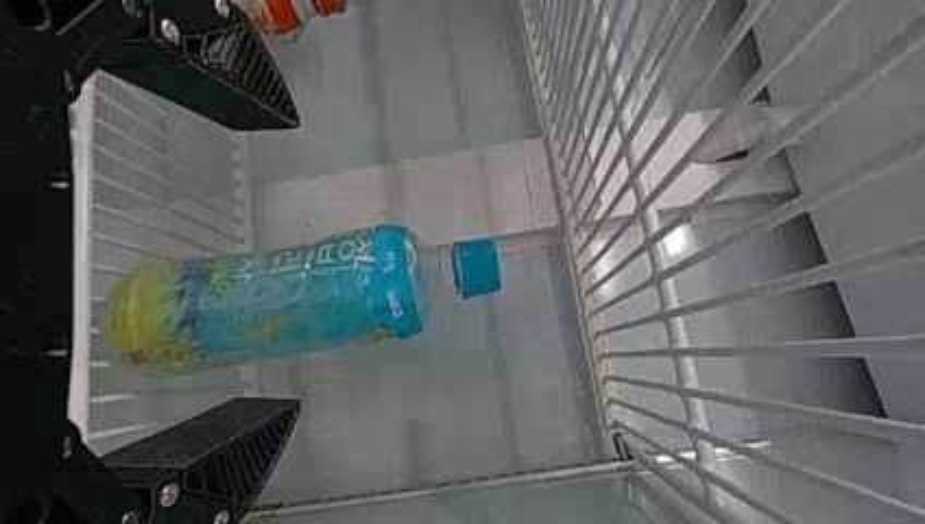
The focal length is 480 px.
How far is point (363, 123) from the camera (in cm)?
44.7
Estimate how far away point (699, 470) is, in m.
0.201
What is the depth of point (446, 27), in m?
0.457
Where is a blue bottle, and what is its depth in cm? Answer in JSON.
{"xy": [295, 300], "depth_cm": 23.6}
